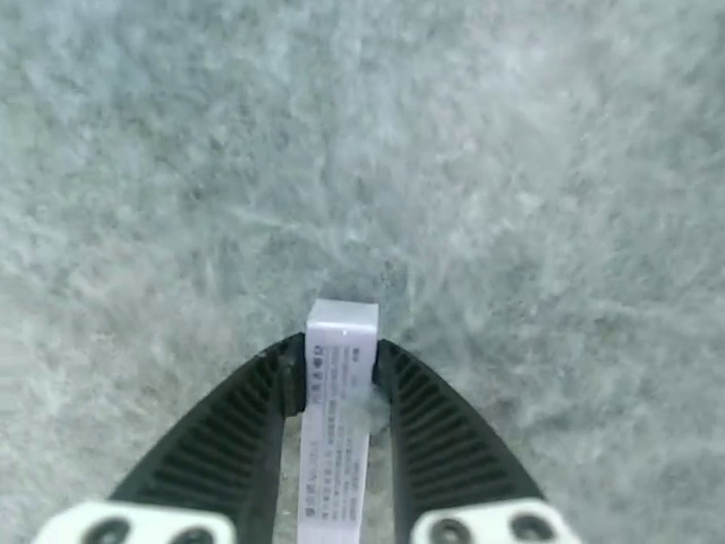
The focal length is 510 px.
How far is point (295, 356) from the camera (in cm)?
11.5
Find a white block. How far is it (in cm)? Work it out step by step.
Location: (337, 391)
Edges: (302, 420), (369, 423)
Apparent size = √((369 - 302)² + (423 - 420)²) = 67 px
True size ≈ 1.6 cm
Depth = focal length · true size / apparent size = 510 · 1.6 / 67 = 12.2 cm
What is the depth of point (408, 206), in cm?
12.5
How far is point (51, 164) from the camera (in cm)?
12.5
